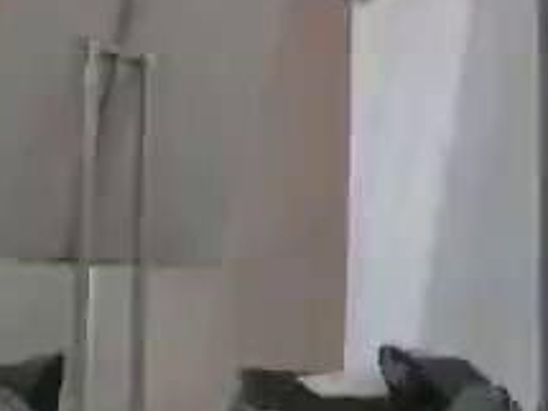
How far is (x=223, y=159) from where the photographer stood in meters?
1.444

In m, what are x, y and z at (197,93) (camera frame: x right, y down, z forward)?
(-0.129, -0.186, 1.388)

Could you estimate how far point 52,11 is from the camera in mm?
1198

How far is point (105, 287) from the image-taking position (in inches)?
93.33

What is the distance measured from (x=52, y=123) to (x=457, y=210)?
0.734 meters

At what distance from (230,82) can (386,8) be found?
1.772 feet

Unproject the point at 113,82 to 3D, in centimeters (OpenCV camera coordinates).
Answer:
(-25.0, -18.9, 128.5)

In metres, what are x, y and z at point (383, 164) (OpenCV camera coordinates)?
(0.220, -0.085, 1.765)

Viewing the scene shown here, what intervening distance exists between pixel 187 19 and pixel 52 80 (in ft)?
0.838

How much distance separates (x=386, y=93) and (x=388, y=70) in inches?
1.91

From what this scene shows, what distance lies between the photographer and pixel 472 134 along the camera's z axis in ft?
5.014

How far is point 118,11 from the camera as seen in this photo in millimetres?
1268

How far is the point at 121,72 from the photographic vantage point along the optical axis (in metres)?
1.290

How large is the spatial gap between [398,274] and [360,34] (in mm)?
564

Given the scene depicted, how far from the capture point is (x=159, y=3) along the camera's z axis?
4.303 ft

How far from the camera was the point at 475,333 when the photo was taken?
1468 mm

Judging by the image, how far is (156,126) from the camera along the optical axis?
1.347m
